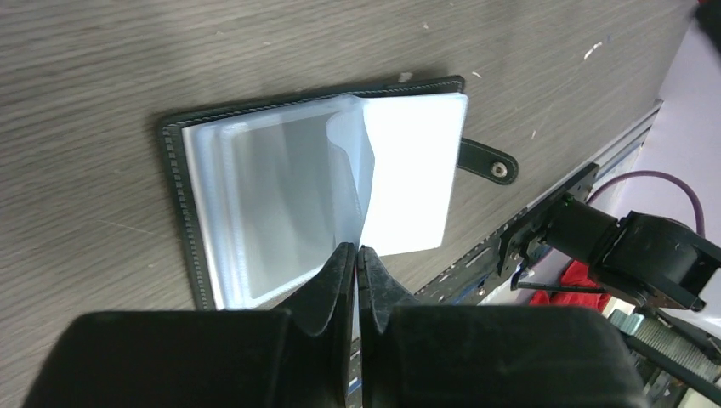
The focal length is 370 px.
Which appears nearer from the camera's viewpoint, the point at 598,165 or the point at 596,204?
the point at 598,165

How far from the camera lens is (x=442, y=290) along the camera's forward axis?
1.161 ft

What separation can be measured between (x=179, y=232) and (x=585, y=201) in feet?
1.703

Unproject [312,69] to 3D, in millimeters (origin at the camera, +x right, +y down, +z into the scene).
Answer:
(-20, -58, 154)

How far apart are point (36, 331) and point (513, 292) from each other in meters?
0.499

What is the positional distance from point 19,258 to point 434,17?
7.75 inches

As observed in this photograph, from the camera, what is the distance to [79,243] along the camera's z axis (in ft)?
0.418

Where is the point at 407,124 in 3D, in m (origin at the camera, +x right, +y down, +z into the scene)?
(0.022, -0.039, 0.173)

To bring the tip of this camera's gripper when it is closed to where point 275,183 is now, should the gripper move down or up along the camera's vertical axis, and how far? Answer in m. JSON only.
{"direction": "up", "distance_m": 0.028}

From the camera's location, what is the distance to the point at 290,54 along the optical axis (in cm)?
14.5

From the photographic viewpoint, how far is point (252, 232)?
0.168 meters

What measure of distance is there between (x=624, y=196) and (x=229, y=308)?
2.401ft

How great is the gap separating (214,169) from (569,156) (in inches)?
15.54

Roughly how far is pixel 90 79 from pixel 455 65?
0.176 meters

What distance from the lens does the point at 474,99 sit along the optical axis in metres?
0.240

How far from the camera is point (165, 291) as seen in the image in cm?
15.9

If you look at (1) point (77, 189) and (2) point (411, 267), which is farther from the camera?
(2) point (411, 267)

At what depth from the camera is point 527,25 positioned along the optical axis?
0.784 feet

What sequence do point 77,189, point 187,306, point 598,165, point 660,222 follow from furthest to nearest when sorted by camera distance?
point 598,165
point 660,222
point 187,306
point 77,189

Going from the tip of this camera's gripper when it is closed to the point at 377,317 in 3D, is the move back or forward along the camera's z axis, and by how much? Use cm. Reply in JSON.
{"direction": "back", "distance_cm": 7.5}

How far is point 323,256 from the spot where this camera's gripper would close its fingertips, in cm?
5.4

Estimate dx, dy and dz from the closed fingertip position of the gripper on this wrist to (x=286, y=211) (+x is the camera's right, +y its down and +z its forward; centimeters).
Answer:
(-3.3, -1.6, 2.6)

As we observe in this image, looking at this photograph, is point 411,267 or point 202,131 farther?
point 411,267

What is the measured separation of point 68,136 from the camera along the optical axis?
11.1 centimetres

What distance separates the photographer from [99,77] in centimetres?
10.9

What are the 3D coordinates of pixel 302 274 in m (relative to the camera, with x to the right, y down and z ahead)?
(-0.031, 0.037, 0.198)

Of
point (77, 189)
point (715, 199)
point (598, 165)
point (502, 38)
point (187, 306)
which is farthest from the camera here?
point (715, 199)
